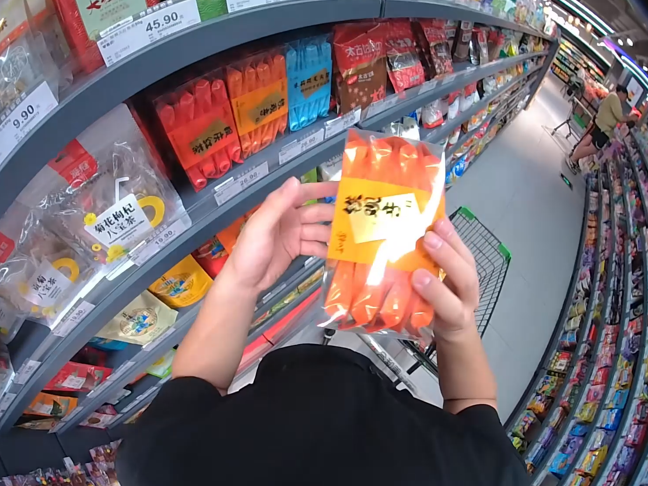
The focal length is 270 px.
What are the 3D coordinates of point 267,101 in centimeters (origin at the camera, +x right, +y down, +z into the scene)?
(-8.7, -22.6, 37.7)

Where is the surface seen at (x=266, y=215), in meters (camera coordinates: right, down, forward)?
(-0.054, -0.027, 0.249)

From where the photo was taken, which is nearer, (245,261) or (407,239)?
(407,239)

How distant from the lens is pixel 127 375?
480 mm

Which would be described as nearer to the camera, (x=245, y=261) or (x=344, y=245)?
(x=344, y=245)

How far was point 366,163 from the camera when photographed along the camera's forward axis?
24.4 cm

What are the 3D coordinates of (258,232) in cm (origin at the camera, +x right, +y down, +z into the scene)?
(-6.3, -1.0, 25.4)

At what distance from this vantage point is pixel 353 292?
0.218m

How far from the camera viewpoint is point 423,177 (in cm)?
24.3

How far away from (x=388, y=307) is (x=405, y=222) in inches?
2.91

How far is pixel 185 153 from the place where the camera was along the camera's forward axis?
1.108ft

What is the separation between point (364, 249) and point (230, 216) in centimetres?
28.1

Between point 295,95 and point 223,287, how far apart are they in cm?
33.9

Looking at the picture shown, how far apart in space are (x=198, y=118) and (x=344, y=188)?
0.239 metres

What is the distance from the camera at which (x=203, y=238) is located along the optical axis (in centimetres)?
40.4

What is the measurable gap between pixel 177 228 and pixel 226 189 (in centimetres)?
9.7

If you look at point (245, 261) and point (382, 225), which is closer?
point (382, 225)

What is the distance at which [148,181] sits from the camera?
0.295m

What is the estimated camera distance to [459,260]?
20.4cm

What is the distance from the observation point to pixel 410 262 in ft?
0.728

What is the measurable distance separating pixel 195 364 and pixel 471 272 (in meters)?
0.367
